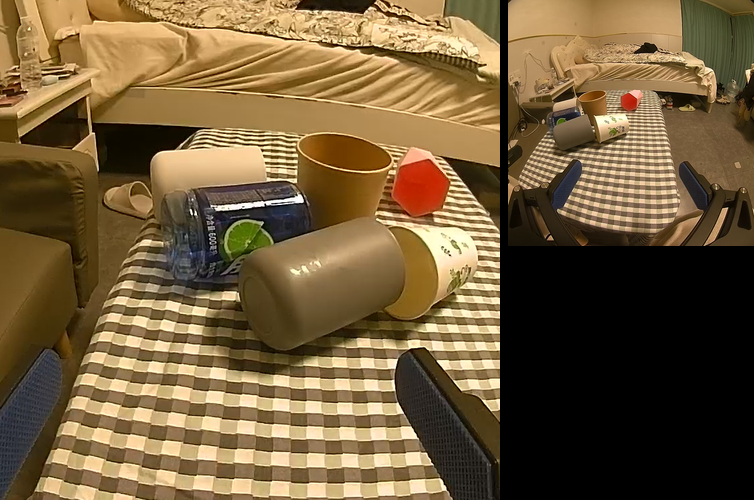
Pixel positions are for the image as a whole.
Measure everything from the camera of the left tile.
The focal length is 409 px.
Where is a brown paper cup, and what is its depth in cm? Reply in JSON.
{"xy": [344, 176], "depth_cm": 31.4}
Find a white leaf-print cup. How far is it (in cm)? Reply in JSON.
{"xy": [435, 261], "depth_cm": 25.6}
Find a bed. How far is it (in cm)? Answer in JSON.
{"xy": [309, 59], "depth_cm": 123.3}
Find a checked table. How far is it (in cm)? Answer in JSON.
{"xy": [276, 430], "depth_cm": 21.7}
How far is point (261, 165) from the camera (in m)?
0.364
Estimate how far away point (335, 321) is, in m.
0.249
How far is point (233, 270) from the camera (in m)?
0.311
